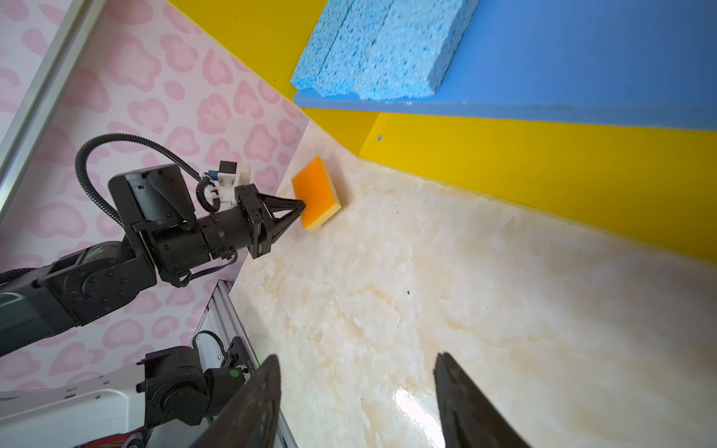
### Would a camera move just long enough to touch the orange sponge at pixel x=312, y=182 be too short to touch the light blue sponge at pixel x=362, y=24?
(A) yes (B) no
B

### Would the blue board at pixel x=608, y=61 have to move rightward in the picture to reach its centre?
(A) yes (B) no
B

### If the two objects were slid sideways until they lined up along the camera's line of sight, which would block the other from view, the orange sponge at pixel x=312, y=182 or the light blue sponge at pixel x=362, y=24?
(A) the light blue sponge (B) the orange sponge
A

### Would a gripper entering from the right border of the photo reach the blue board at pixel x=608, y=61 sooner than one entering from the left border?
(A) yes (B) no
A

